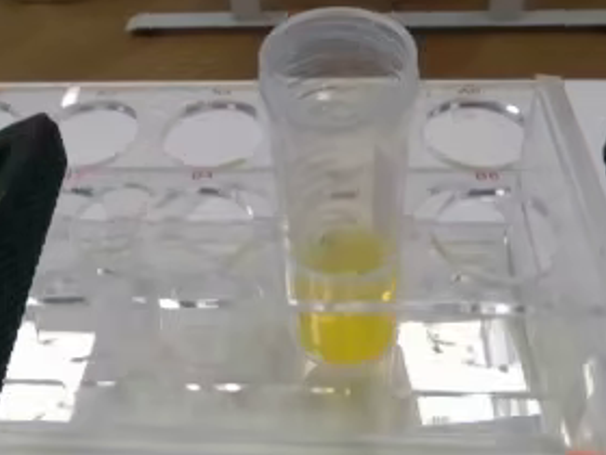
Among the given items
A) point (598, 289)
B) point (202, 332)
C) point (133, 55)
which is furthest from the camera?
point (133, 55)

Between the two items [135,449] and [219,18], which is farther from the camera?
[219,18]

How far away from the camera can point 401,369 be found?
22.9cm

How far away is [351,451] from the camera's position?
21.3 centimetres

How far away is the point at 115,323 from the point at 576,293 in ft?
0.49

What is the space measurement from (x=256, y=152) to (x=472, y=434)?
0.10 meters

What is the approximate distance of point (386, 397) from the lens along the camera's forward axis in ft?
0.73

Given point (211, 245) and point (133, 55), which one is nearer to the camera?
point (211, 245)

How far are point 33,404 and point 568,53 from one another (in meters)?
1.56

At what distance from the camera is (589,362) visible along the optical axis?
0.20 m

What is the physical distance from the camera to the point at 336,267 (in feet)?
0.56

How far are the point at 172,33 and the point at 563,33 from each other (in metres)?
0.93

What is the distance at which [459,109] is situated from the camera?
0.692 feet

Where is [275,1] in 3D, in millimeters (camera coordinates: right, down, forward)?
(-70, -580, 1761)

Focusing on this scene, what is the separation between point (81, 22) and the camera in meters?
1.73

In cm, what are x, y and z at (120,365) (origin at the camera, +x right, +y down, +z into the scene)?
(-6.0, 4.5, 23.4)

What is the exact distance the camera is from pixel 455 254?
0.637 ft

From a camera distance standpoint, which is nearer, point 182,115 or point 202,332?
point 182,115

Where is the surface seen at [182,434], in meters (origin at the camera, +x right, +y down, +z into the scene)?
(-0.037, 0.063, 0.219)

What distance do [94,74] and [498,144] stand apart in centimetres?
150.2

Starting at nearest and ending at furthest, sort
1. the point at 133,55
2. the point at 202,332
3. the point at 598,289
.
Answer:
1. the point at 598,289
2. the point at 202,332
3. the point at 133,55

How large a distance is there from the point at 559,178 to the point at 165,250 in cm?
11.8

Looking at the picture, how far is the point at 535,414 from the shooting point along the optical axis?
21.8cm
